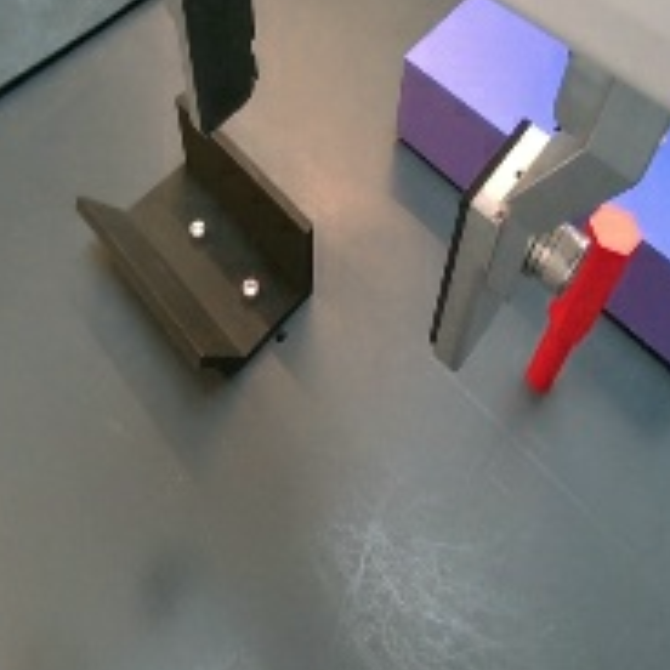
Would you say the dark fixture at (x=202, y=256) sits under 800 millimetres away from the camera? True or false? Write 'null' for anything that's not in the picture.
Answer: true
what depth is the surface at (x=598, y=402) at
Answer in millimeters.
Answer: 335
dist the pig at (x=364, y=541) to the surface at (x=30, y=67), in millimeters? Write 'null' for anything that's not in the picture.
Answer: null
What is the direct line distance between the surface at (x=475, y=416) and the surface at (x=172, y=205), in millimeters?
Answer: 217
